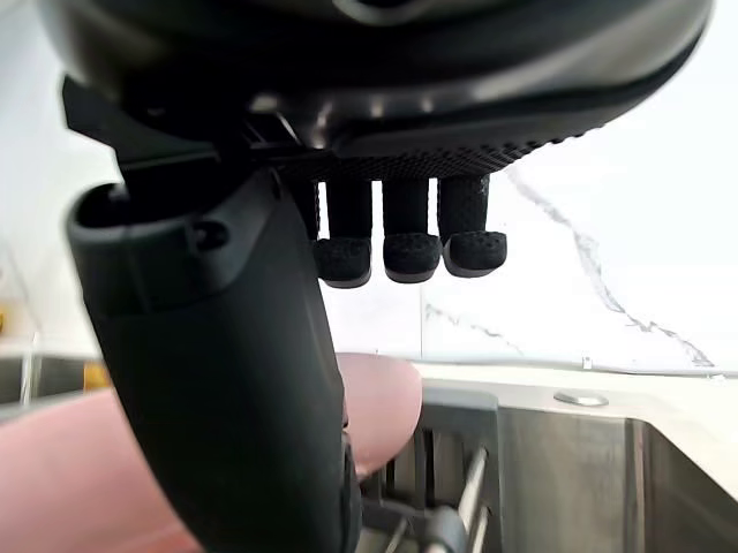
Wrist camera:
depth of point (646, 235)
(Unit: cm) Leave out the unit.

30.6

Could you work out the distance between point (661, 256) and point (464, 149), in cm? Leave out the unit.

32.4

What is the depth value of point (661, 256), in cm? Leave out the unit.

30.0

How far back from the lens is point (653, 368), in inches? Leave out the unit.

11.6

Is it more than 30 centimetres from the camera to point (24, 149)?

yes

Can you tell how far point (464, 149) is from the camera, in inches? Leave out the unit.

2.8

